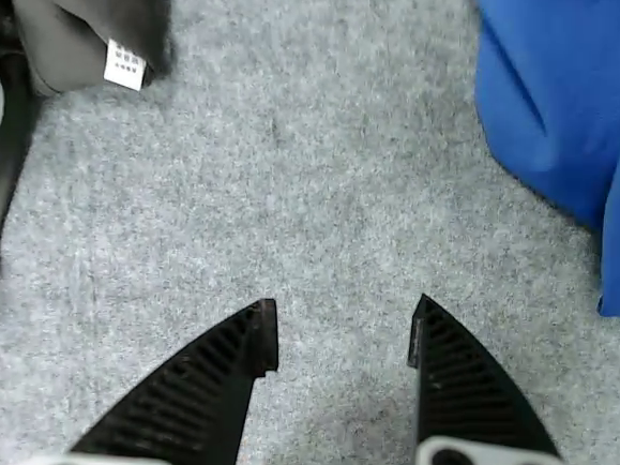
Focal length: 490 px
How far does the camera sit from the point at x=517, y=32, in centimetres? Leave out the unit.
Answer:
20.2
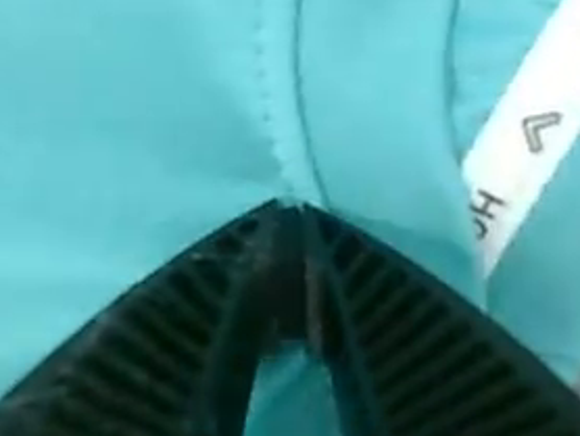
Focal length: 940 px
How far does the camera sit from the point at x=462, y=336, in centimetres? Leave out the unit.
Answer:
10.4
